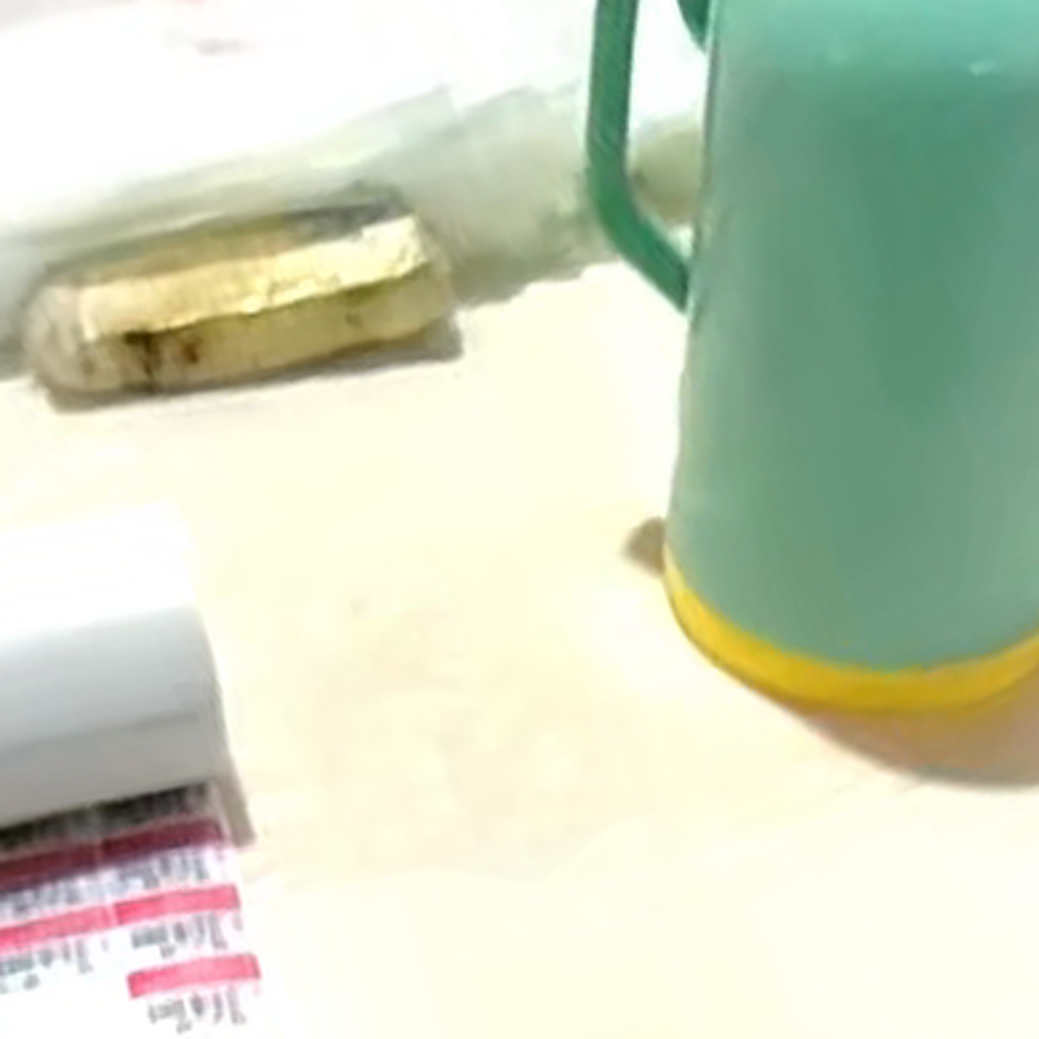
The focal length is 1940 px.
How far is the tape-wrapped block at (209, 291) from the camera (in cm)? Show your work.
Edge pixels: (21, 346), (448, 266)
True span ≈ 16.7 cm
Span in pixels = √((448 − 21)² + (346 − 266)²) = 434 px
Distance = focal length × true span / span in pixels = 1940 × 16.7 / 434 = 74.6 cm
